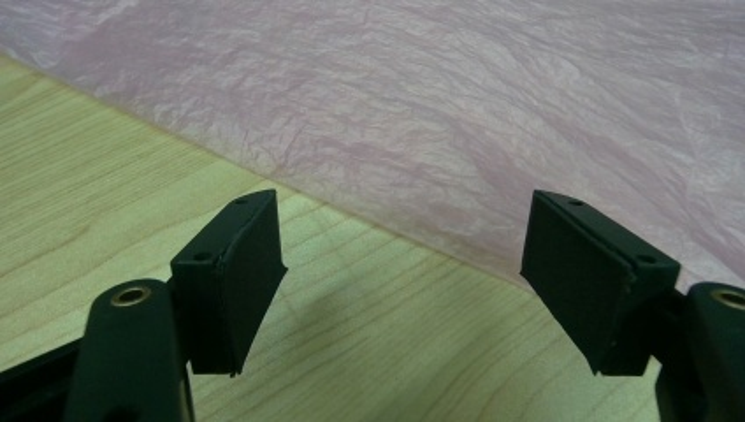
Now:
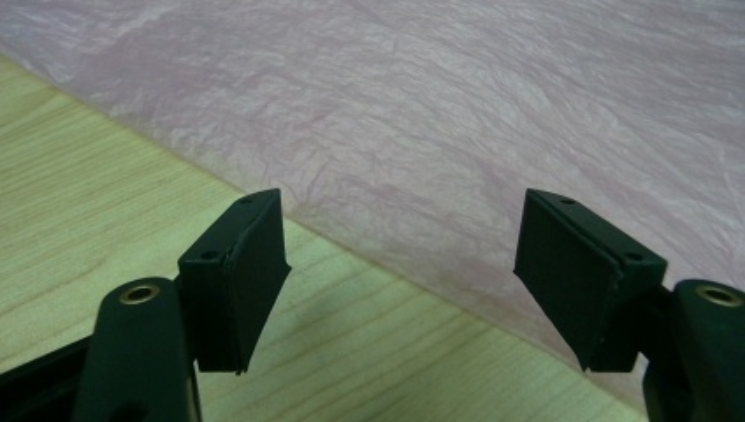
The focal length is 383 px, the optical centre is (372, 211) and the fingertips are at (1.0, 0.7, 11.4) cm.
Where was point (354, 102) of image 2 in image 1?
[327, 71]
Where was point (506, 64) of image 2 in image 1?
[473, 27]
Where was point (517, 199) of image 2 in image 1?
[484, 151]
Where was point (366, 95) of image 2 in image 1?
[339, 64]
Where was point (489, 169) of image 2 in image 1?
[457, 124]
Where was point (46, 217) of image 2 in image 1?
[32, 192]
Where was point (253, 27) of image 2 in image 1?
[229, 7]
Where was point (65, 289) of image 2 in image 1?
[52, 255]
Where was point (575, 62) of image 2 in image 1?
[539, 21]
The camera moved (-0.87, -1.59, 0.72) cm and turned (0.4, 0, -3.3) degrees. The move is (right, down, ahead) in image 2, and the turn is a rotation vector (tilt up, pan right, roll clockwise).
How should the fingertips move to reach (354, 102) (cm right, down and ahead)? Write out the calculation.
Same point in image 1: (327, 71)
Lens distortion: small
With the camera's turn undone = (327, 71) rotated by (-0.4, 0, 3.3) degrees = (335, 72)
Disparity in y = 72 - 102 = -30 px
Pixels from centre = 72 - 211 = -139 px
Depth = (focal length * move down - pixels from centre * move ahead) / disparity = (383 * (-1.59) - (-139) * 0.72) / (-30) = (-608.97 - (-100.08)) / (-30) = -508.89 / (-30) = 17.0 cm
Right of the camera = (x - centre x) * depth / focal length = (354 - 372) * 17.0 / 383 = -0.8 cm
Down from the camera = (y - centre y) * depth / focal length = (102 - 211) * 17.0 / 383 = -4.8 cm
Offset = (right, down, depth) - fingertips = (-0.8, -4.8, 17.0) - (1.0, 0.7, 11.4) = (-1.8, -5.5, 5.6) cm
If I closed now, would that point be between the fingertips? no
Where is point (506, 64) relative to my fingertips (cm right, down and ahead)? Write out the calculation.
Same point in image 1: (473, 27)
Lens distortion: small
With the camera's turn undone = (473, 27) rotated by (-0.4, 0, 3.3) degrees = (483, 36)
Disparity in y = 36 - 64 = -28 px
Pixels from centre = 36 - 211 = -175 px
Depth = (focal length * move down - pixels from centre * move ahead) / disparity = (383 * (-1.59) - (-175) * 0.72) / (-28) = (-608.97 - (-126)) / (-28) = -482.97 / (-28) = 17.2 cm
Right of the camera = (x - centre x) * depth / focal length = (506 - 372) * 17.2 / 383 = 6.0 cm
Down from the camera = (y - centre y) * depth / focal length = (64 - 211) * 17.2 / 383 = -6.6 cm
Offset = (right, down, depth) - fingertips = (6.0, -6.6, 17.2) - (1.0, 0.7, 11.4) = (5.0, -7.3, 5.8) cm
If I closed now, would that point be between the fingertips? no
